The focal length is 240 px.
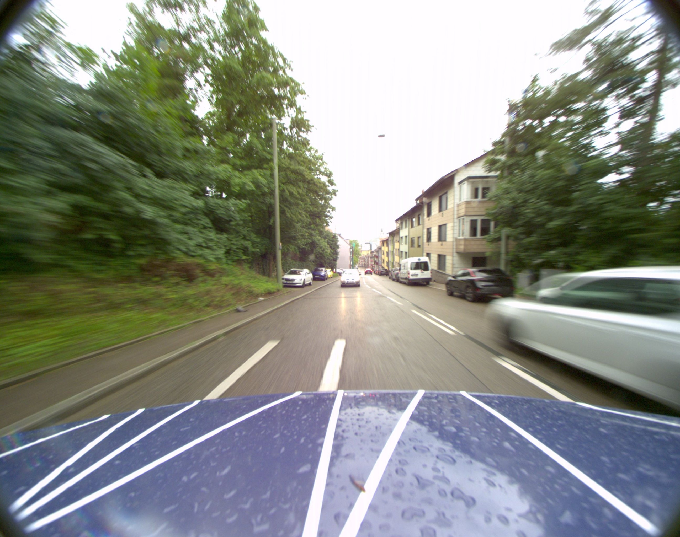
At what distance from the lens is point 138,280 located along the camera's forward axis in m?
7.58

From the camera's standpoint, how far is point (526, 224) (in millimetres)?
10806

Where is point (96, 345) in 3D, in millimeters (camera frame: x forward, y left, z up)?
(4610, 4719, -1427)

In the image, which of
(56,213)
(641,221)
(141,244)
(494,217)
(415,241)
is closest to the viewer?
(56,213)

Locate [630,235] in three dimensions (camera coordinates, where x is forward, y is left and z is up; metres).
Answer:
(9.04, -10.94, 1.36)

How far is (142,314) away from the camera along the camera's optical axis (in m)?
6.47

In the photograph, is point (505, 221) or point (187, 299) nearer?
point (187, 299)

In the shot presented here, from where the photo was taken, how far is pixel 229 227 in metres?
12.4

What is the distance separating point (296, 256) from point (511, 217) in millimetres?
21099

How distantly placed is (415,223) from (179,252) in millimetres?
29021

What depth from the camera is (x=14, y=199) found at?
179 inches

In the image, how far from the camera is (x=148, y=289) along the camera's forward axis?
24.5ft

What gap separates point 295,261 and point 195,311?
2085 centimetres

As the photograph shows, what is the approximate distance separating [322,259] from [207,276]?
105 feet

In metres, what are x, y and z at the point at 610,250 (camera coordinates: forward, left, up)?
(8.47, -9.54, 0.72)

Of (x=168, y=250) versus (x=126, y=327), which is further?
(x=168, y=250)

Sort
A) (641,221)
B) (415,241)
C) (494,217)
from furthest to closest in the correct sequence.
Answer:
1. (415,241)
2. (494,217)
3. (641,221)

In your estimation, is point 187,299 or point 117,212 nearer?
point 117,212

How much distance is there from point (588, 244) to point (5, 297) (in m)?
16.6

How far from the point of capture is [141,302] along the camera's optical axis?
6379mm

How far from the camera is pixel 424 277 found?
20411 millimetres

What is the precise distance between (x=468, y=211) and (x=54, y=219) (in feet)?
65.4

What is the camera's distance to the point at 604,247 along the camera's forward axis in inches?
346
